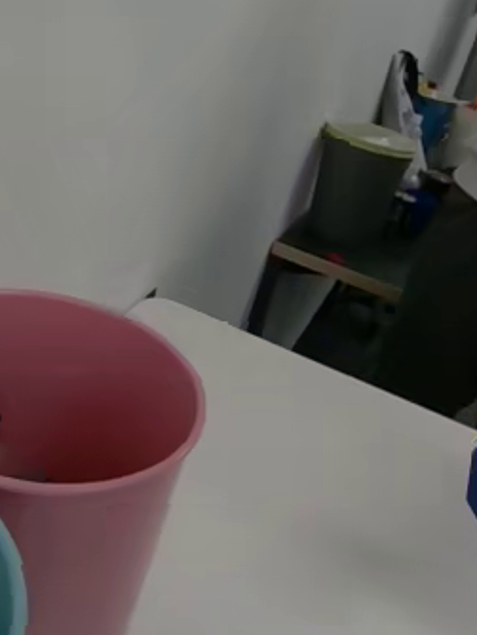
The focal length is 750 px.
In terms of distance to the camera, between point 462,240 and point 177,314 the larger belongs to point 462,240.
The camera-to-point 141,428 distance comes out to 17.5 in.
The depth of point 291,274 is 66.8 in.
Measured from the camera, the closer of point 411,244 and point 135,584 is point 135,584.
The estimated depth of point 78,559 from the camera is 13.2 in.
